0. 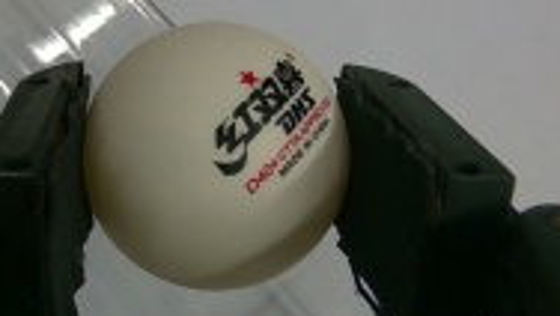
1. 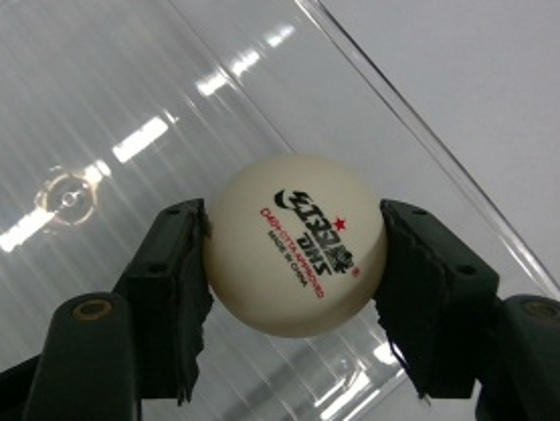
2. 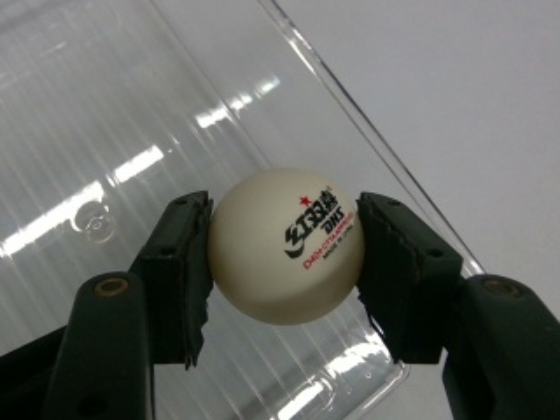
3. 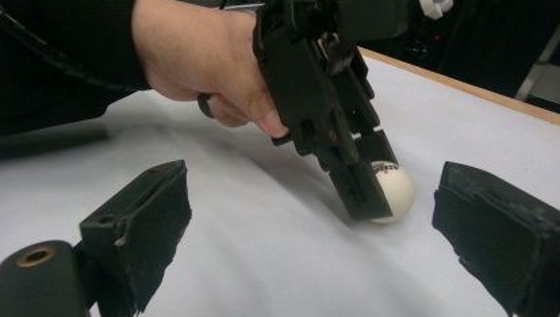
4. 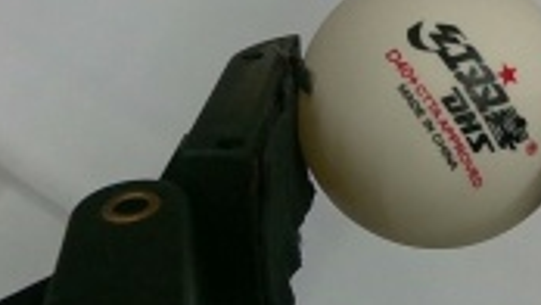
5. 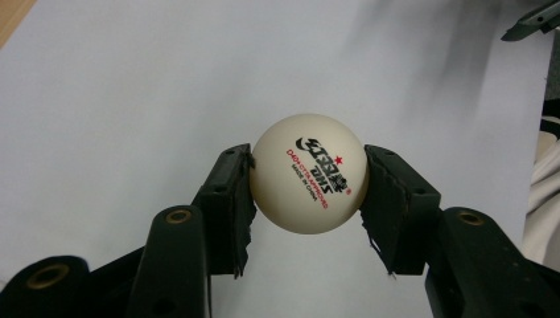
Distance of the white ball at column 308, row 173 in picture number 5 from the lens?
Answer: 7.4 centimeters.
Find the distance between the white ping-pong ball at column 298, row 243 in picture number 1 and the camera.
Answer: 7.5 centimeters.
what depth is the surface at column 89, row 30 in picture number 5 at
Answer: 28.1 centimeters.
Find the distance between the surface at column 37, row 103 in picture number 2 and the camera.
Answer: 15.9 centimeters.
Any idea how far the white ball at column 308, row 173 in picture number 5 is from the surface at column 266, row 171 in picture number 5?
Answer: 1.2 centimeters.
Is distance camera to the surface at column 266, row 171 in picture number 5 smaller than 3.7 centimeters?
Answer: No.
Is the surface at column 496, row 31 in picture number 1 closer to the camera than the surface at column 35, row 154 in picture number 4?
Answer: Yes.
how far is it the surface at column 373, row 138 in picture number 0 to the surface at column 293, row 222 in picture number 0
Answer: 1.5 centimeters.
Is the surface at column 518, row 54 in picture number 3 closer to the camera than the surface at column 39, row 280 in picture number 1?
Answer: No.
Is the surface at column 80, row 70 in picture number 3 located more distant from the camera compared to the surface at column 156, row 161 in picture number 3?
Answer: No.
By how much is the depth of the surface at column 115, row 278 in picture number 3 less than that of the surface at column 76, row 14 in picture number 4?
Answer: 27.5 centimeters.
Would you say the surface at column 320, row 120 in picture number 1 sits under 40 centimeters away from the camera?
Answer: Yes.
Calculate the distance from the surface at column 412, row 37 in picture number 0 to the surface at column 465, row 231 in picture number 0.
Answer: 19.5 centimeters.
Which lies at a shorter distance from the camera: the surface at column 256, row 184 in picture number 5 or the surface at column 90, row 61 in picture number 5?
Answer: The surface at column 256, row 184 in picture number 5.
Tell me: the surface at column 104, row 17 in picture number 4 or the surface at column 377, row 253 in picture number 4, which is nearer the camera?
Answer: The surface at column 377, row 253 in picture number 4.
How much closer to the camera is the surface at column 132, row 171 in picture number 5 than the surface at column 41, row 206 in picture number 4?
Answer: 7.1 centimeters.
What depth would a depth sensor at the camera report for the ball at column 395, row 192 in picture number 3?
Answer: 17.7 centimeters.
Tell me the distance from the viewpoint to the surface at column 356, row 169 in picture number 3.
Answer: 16.5 centimeters.
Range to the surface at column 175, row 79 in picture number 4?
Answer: 32.2 centimeters.
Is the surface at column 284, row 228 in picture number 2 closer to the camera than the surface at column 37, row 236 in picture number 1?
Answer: Yes.
